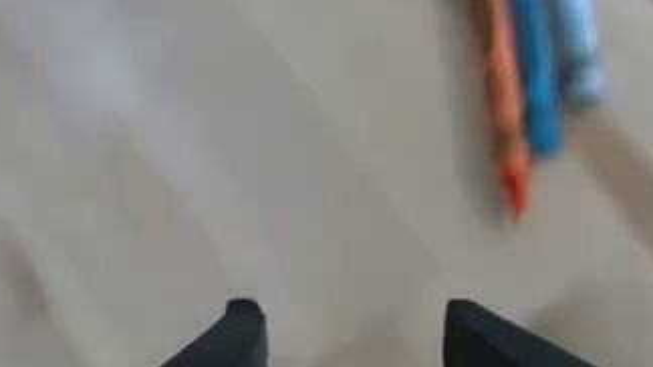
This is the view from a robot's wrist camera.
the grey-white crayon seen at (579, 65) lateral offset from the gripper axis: right by 6 centimeters
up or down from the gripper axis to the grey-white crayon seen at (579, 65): up
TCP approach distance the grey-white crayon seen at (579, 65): 7 centimeters
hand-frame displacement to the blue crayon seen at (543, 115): right by 5 centimeters, then up by 2 centimeters, then forward by 7 centimeters
